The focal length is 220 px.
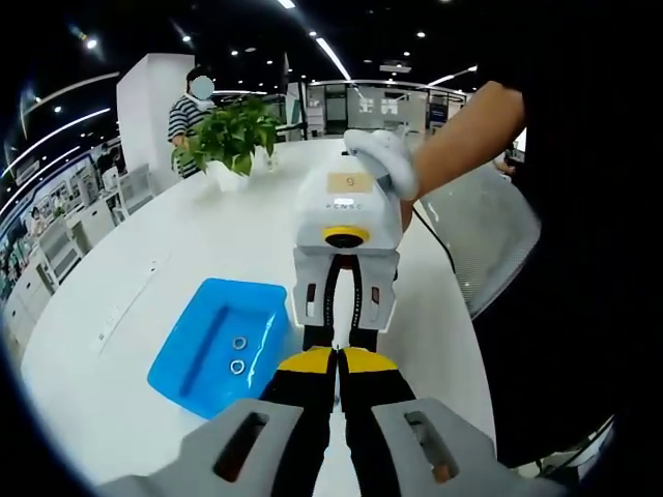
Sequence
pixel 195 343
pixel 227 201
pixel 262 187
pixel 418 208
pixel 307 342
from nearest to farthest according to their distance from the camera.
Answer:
pixel 307 342 → pixel 195 343 → pixel 418 208 → pixel 227 201 → pixel 262 187

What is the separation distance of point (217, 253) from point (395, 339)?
362mm

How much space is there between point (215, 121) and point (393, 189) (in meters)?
0.696

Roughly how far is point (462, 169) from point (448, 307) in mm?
183

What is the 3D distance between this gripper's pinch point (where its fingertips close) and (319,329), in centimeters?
5.0

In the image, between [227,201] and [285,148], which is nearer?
[227,201]

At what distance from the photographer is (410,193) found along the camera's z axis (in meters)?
0.130

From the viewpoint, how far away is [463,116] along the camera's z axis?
18.6 cm

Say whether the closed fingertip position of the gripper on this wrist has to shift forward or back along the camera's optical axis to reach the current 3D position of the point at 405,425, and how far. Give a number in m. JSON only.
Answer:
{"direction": "back", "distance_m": 0.072}

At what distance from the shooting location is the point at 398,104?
4.779 metres

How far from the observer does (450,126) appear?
196 millimetres

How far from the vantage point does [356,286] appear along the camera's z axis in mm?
175

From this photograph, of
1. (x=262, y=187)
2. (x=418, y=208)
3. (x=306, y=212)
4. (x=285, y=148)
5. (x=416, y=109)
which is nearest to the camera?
(x=306, y=212)

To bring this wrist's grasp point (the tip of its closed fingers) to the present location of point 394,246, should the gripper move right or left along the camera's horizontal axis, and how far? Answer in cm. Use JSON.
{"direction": "right", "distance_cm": 3.6}

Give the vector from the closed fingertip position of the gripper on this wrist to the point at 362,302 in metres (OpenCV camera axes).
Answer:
(0.016, -0.017, 0.049)

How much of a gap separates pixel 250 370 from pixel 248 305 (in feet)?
0.294

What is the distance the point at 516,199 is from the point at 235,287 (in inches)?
17.35

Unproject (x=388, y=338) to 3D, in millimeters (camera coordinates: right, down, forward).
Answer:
(63, 106, 240)

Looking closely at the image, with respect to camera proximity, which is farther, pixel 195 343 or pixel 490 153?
pixel 195 343

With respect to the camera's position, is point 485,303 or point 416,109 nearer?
point 485,303

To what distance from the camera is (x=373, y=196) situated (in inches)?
4.57

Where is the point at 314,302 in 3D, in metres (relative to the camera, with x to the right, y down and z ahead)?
(-0.017, 0.042, 0.169)

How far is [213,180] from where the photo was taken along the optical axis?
875 mm

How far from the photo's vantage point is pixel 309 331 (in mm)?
163

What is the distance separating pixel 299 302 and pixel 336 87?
639.7 centimetres

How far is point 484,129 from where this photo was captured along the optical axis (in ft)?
0.578

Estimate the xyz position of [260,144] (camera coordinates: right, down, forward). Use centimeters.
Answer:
(-25.0, -34.7, 63.4)
